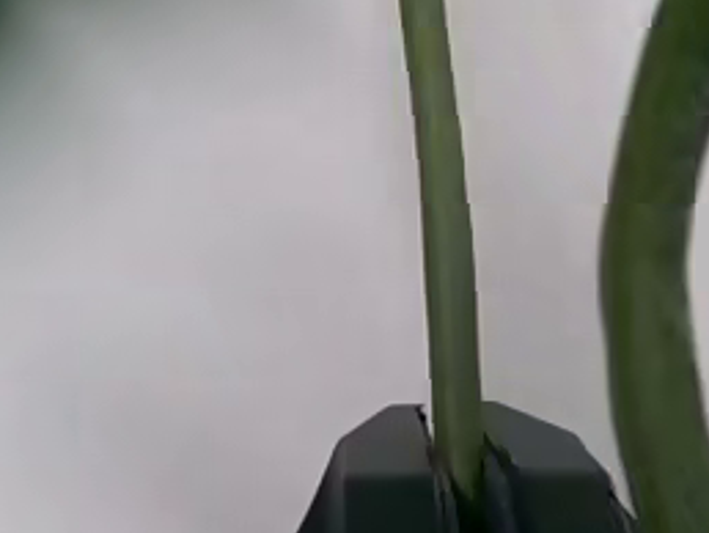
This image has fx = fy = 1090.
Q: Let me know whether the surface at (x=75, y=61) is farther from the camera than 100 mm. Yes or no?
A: yes
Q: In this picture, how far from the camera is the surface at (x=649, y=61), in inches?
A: Estimated at 2.4 in.
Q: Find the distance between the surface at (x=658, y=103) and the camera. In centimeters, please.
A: Its depth is about 6.1 cm.
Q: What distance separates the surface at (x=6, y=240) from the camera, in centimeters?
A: 13.3 cm from the camera.
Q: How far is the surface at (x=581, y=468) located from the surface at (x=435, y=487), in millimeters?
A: Looks like 10 mm.
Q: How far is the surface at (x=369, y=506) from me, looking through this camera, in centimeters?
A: That's 7.2 cm.
